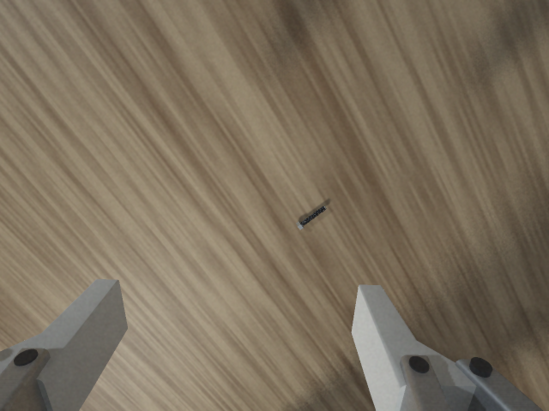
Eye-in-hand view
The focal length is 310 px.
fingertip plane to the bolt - 0.07 m
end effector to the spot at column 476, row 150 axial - 0.07 m
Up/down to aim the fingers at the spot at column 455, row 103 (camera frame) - Up
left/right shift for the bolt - 0.03 m to the right
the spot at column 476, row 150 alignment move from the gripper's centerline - 0.12 m to the right, 0.04 m up
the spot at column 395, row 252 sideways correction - 0.09 m to the right
